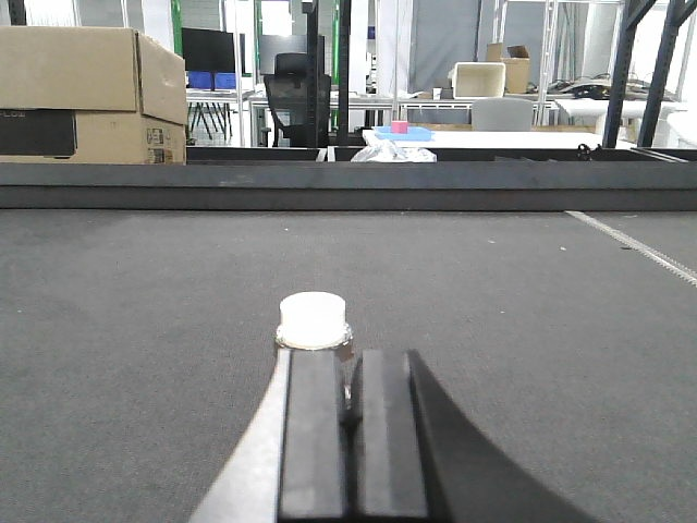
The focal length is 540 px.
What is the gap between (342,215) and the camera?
3.048 ft

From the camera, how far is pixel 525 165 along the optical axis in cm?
98.0

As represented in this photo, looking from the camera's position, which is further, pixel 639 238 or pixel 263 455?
pixel 639 238

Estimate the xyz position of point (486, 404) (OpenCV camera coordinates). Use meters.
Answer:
(0.103, 0.121, 0.405)

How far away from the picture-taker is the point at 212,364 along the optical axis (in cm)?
46.0

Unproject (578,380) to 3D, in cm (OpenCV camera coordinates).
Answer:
(18.5, 11.0, 43.6)

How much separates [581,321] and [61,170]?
82.5 centimetres

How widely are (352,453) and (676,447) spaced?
1.192 ft

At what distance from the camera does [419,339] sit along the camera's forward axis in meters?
0.51

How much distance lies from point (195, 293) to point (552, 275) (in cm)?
42.7

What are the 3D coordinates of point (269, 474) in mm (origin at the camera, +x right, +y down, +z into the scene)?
(-12, 34, 80)

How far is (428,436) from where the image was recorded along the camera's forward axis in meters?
0.08

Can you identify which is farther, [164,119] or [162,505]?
[164,119]

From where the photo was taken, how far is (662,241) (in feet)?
2.60

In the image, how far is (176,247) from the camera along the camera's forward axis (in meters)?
0.75

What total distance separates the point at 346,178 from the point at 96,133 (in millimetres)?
436

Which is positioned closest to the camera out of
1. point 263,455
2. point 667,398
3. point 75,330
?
point 263,455

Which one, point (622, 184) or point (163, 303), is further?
point (622, 184)

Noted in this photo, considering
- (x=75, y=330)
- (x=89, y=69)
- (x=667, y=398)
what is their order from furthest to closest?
1. (x=89, y=69)
2. (x=75, y=330)
3. (x=667, y=398)

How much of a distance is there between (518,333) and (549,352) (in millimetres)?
40

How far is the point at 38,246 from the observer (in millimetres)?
742

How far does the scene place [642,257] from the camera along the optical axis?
730 mm

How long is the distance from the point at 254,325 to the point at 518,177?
621 mm
